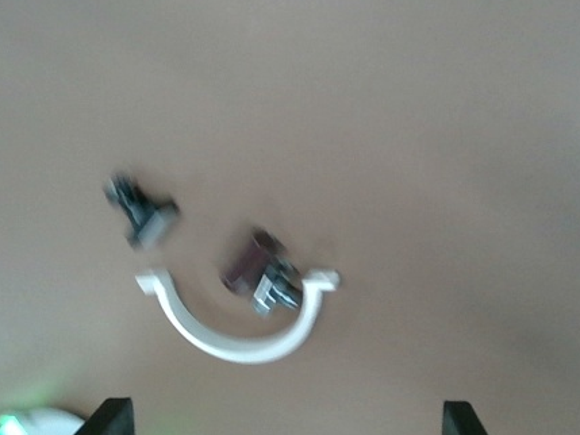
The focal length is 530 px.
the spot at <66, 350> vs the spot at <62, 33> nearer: The spot at <62, 33>.
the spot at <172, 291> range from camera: 53.9 cm.
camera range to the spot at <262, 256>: 48.3 cm.
